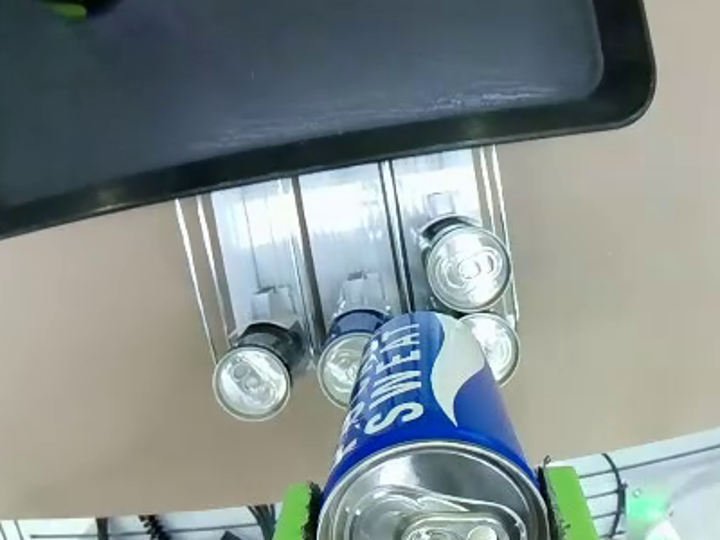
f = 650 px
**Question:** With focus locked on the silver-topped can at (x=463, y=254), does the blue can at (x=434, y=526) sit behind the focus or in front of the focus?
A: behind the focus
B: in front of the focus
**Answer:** B

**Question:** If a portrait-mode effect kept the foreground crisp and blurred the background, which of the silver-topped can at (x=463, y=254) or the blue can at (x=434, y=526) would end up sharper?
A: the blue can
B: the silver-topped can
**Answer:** A

